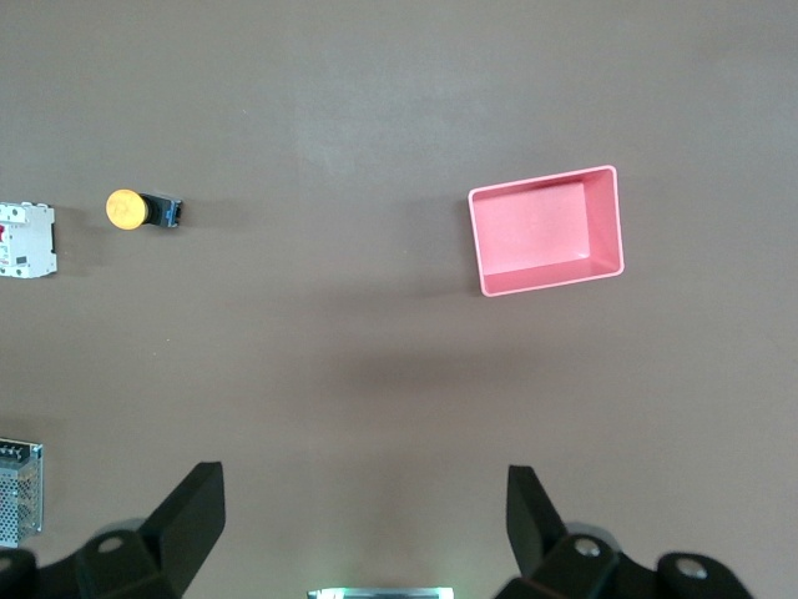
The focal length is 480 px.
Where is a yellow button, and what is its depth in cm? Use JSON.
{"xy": [126, 206], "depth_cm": 47.0}
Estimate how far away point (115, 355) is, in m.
0.585
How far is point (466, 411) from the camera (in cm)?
59.3
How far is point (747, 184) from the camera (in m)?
0.530
